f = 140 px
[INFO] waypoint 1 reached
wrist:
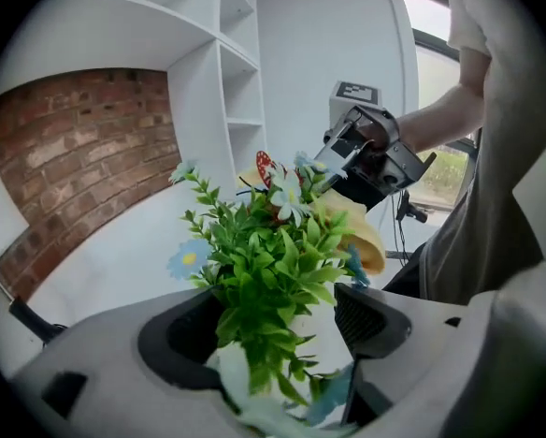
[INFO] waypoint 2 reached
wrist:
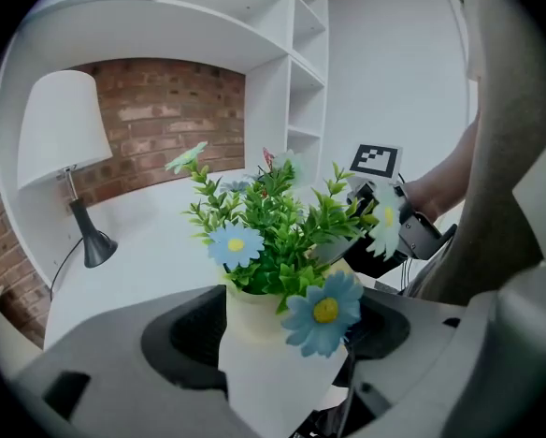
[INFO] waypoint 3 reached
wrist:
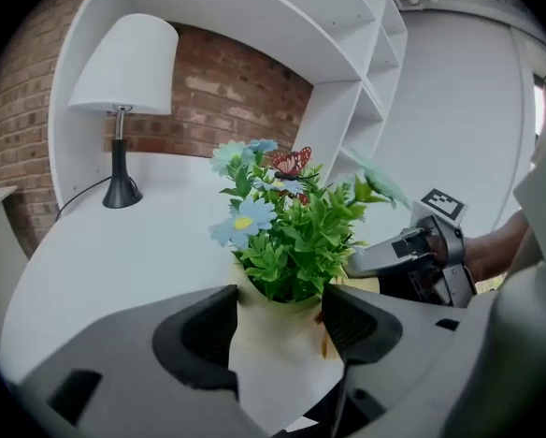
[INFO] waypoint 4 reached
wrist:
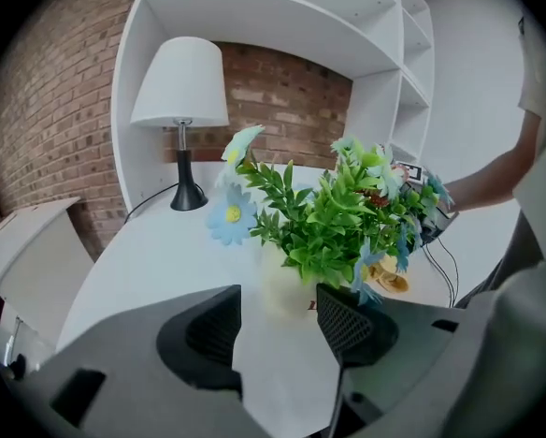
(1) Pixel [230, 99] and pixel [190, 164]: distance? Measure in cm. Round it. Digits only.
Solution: 33
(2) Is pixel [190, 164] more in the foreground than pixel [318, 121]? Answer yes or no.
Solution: Yes
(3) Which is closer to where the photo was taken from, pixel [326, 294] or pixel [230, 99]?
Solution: pixel [326, 294]
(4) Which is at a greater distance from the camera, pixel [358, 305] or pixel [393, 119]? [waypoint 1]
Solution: pixel [393, 119]
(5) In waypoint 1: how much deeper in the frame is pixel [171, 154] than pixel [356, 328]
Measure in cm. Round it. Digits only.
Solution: 42
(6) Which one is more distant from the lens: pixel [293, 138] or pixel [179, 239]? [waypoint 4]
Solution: pixel [293, 138]
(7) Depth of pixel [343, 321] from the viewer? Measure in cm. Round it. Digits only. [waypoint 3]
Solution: 8
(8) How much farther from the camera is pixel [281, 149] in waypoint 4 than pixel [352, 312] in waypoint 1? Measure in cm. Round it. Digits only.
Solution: 50
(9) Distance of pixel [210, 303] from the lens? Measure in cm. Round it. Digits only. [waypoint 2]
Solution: 7
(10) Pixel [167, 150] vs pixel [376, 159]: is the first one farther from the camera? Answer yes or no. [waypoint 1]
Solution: Yes
